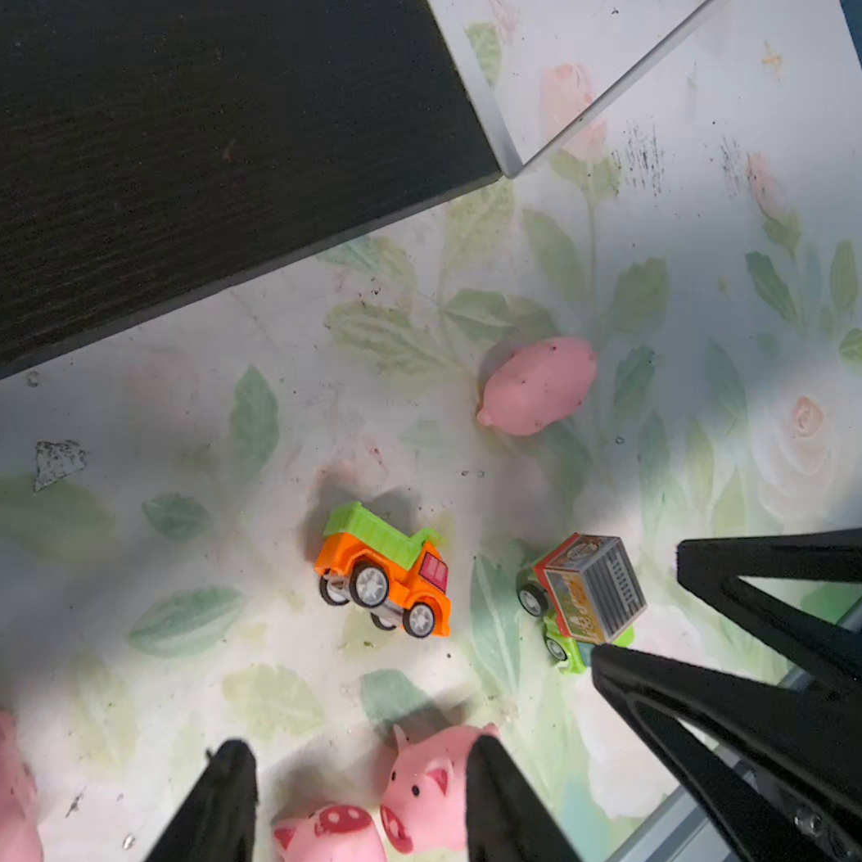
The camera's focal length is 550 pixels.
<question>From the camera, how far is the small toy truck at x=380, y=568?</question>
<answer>approx. 18 centimeters</answer>
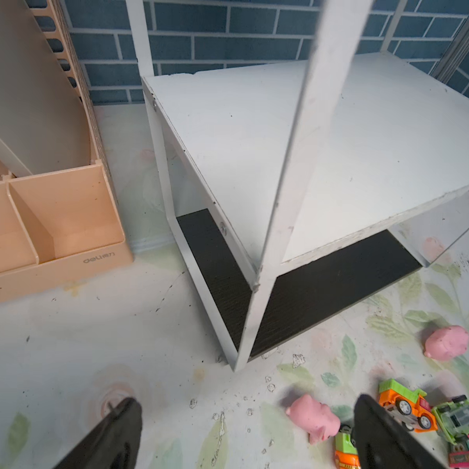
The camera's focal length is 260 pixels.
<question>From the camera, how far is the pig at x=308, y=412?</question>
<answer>approx. 25 centimeters</answer>
